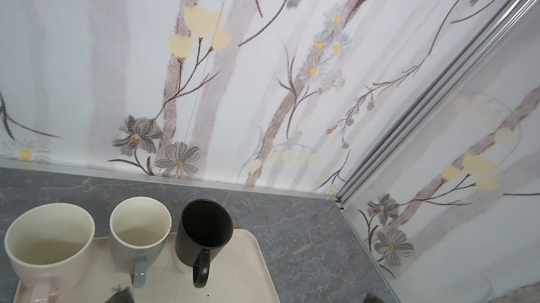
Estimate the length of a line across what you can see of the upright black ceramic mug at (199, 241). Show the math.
Physical span: about 6.9 cm
Edges: (177, 229), (219, 252)
Span in the image = sqrt((219 - 177)^2 + (252 - 229)^2) = 48 px
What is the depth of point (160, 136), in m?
0.493
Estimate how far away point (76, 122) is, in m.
0.427
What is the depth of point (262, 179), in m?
0.667
